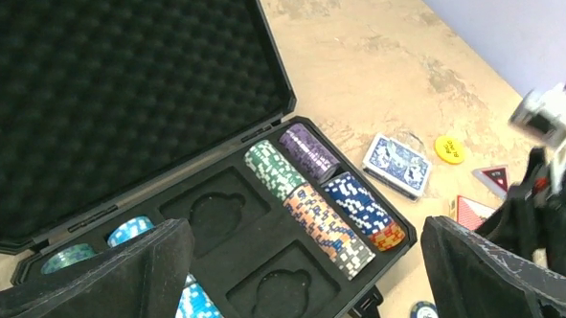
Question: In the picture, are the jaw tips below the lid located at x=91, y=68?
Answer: Yes.

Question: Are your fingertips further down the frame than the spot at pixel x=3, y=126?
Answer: Yes.

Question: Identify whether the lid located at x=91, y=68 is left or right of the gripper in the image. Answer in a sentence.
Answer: To center on the lid located at x=91, y=68, the arm must translate left.

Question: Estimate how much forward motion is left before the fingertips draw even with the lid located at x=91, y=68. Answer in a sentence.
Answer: The forward offset of the lid located at x=91, y=68 from the gripper's fingertips along the gripper's pointing direction is 23.7 centimeters.

